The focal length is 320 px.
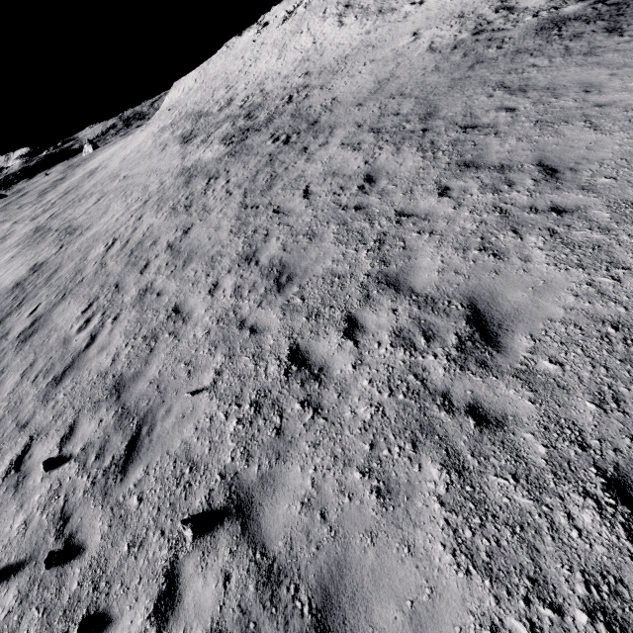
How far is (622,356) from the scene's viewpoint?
3.56m

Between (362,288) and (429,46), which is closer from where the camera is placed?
(362,288)

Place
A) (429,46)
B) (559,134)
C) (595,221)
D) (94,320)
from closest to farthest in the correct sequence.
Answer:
(595,221) < (559,134) < (94,320) < (429,46)

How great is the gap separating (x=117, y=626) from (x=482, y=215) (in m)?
8.04

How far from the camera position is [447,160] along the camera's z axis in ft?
26.0

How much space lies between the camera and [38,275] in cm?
1507

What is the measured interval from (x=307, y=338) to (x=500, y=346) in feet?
9.57

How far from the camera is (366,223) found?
7.32 metres

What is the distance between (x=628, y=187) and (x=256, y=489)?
7414 mm

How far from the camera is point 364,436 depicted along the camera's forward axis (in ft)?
13.1

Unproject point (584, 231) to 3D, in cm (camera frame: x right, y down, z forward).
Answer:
(416, -132, 493)

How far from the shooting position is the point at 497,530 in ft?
9.66

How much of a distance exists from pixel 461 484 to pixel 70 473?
6142 millimetres

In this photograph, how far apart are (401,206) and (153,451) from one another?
22.6 feet

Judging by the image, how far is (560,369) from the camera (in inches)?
146

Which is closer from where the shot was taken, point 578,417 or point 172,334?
point 578,417

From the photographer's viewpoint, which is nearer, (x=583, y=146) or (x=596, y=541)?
(x=596, y=541)

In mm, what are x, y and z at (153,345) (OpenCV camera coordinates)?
(-3653, 655, 7105)

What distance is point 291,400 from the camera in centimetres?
476

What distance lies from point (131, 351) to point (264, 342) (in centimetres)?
363

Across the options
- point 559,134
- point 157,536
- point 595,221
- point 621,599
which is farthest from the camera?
point 559,134

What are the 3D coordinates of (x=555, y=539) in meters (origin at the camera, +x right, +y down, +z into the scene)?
(2.09, 1.95, 2.77)

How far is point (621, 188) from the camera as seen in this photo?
207 inches
